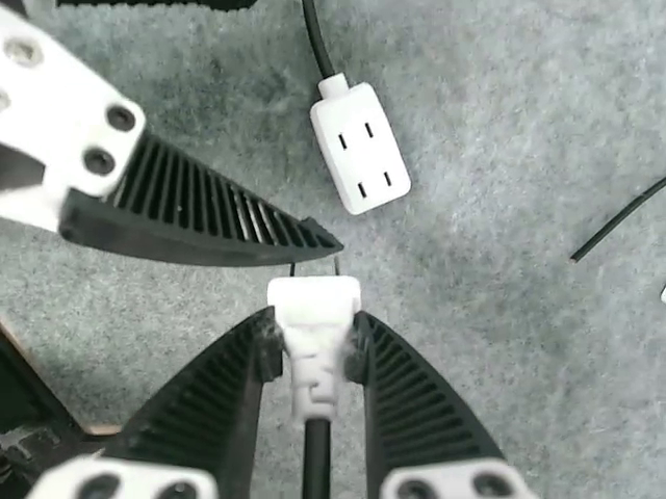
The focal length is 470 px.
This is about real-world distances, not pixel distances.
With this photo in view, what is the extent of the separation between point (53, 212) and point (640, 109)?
24.1 cm

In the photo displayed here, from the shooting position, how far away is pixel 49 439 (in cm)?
23.6

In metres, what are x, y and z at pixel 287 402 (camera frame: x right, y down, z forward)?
(-0.029, 0.080, 0.245)

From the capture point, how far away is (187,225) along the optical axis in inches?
3.85

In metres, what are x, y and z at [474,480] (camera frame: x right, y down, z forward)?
(0.021, 0.036, 0.074)

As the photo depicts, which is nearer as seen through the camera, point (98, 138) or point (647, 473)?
point (98, 138)

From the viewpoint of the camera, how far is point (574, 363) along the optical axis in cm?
25.1

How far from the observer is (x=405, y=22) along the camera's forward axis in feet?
0.665

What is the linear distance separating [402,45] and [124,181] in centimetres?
15.3

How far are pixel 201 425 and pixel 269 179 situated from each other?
0.474ft

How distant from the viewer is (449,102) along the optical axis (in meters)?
0.212

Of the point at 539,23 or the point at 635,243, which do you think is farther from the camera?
the point at 635,243

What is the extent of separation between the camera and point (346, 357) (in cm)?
12.1

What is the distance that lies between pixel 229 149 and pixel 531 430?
0.717 ft

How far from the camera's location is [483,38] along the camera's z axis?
0.206m

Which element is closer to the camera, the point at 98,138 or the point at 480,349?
the point at 98,138

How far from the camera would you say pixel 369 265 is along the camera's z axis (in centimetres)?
23.0

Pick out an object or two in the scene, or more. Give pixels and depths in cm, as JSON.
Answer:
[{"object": "plug", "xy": [314, 301], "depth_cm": 12.4}, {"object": "socket", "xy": [359, 146], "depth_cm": 19.6}, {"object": "desk", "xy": [500, 208], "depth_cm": 22.7}]
